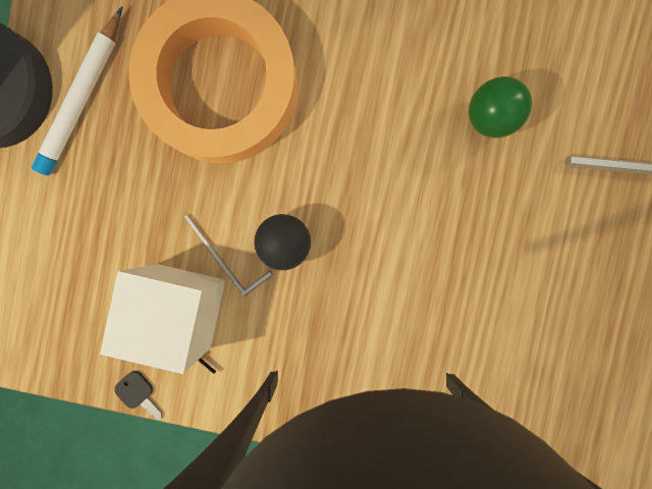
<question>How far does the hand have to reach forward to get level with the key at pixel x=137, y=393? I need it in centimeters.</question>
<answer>14.0 cm.</answer>
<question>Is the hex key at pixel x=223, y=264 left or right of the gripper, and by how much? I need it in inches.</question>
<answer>3.7 in left.</answer>
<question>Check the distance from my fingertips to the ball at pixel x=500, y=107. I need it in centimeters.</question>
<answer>19.7 cm.</answer>
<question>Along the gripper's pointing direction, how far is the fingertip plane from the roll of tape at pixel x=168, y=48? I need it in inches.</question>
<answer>4.6 in.</answer>
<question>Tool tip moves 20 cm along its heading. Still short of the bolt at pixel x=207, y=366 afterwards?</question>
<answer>No.</answer>
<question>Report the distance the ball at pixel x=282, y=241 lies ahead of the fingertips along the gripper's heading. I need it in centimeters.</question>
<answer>10.1 cm.</answer>
